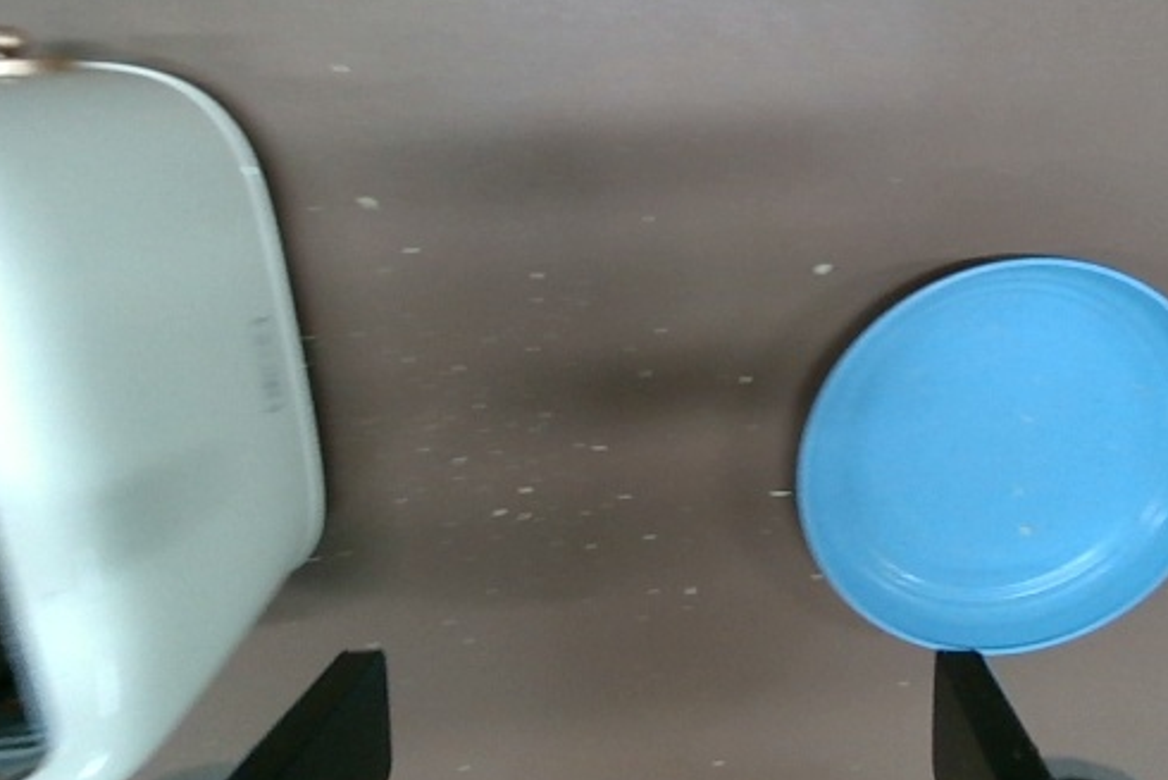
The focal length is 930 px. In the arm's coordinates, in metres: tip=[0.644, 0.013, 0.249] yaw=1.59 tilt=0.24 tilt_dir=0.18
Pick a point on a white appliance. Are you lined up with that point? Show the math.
White appliance: pixel (96, 454)
Where the gripper would land: (675, 275)
Gap right in the image ≈ -0.164 m
Gap up in the image ≈ -0.004 m
Image right, in the arm's axes = (cos(yaw), sin(yaw)) = (cos(1.59), sin(1.59)) = (-0.019, 1.000)
Image up, in the arm's axes = (-sin(yaw), cos(yaw)) = (-1.000, -0.019)
Move = gap right × image right + gap up × image up = -0.164 × (-0.019, 1.000) + (-0.004) × (-1.000, -0.019) = (0.007, -0.164) m
New position = tip + move = (0.644, 0.013) + (0.007, -0.164) = (0.651, -0.151) m
Length of the move = √(0.007² + (-0.164)²) = 0.164 m
Lined up (within 0.02 m)? 0.164 ≥ 0.02, so no
